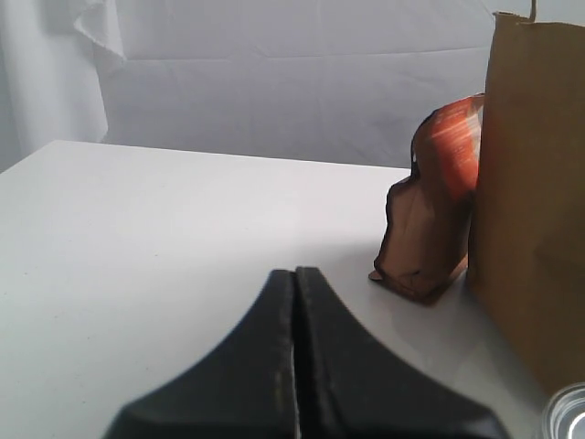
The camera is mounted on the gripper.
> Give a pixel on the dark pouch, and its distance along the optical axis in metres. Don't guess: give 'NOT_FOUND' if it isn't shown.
(430, 219), 0.371 m
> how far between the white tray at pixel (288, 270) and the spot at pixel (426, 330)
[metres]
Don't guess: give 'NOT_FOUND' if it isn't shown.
NOT_FOUND
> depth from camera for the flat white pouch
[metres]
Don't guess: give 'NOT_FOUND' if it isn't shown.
NOT_FOUND
